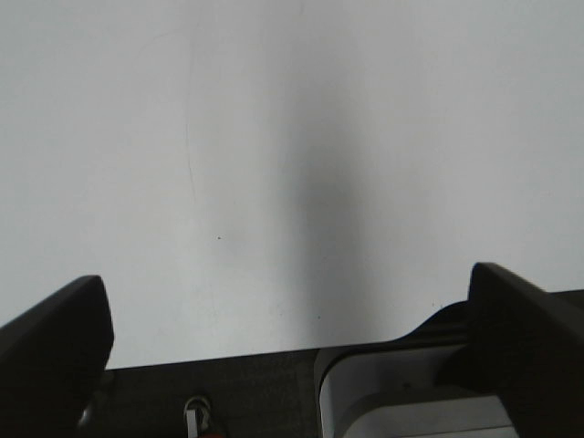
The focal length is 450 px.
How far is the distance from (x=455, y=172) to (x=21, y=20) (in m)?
0.34

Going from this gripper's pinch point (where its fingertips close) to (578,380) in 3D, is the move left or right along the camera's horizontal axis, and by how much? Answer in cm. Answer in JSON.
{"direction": "right", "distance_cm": 5.1}

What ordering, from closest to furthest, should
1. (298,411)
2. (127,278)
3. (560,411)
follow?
(560,411) → (127,278) → (298,411)

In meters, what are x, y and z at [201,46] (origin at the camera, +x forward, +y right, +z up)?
(0.335, -0.066, 0.113)

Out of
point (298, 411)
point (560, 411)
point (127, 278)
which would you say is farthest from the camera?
point (298, 411)

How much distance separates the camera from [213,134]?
0.33 metres

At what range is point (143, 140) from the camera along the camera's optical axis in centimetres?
33.2

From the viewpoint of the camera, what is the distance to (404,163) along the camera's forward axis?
337mm

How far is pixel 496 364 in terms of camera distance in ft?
0.36

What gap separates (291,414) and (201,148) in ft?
3.56

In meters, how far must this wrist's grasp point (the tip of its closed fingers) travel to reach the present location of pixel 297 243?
0.21

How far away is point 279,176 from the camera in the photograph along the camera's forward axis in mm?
334

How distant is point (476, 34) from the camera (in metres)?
0.34

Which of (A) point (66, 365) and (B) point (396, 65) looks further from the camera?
(B) point (396, 65)

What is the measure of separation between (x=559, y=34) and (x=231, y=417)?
1175 mm

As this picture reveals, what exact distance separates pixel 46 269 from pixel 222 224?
129 mm

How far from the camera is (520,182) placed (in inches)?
13.34

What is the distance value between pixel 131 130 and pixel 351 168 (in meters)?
0.16

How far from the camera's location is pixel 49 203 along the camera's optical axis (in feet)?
1.08

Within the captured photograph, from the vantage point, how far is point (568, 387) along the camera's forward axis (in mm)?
83

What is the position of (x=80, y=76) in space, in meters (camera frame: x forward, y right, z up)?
(0.332, -0.153, 0.090)

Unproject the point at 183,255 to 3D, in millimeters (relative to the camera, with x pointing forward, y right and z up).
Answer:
(330, -78, -41)

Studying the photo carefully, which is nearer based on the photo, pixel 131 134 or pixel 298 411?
pixel 131 134

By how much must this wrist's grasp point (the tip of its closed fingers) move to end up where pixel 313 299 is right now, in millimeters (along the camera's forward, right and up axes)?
(211, 17, -42)

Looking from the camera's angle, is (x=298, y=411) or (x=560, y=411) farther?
(x=298, y=411)

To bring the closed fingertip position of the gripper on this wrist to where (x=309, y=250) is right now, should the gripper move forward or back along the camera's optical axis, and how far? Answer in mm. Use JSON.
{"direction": "forward", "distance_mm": 212}

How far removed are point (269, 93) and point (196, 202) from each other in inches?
3.83
